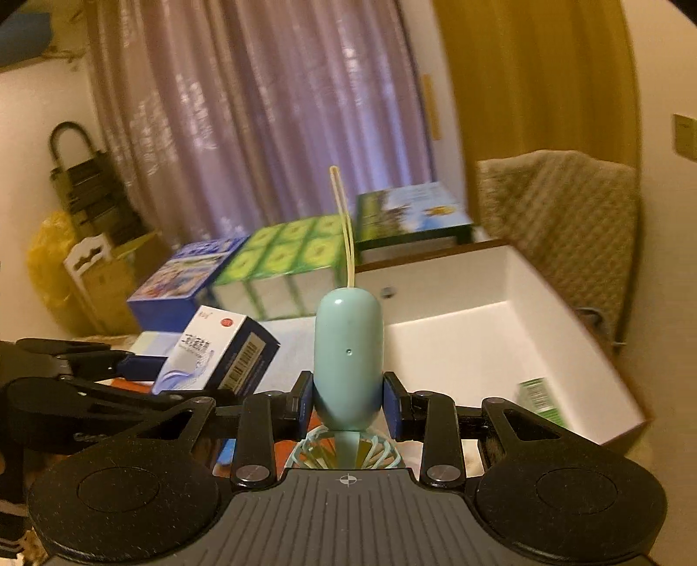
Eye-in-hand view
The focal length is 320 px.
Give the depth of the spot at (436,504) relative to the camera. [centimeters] around 4.8 centimeters
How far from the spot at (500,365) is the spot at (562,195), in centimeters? around 43.9 centimeters
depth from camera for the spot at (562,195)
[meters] around 0.565 meters
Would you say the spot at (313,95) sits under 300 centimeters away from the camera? yep
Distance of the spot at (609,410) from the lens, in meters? around 0.220 meters
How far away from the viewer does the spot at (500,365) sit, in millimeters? around 396 millimeters
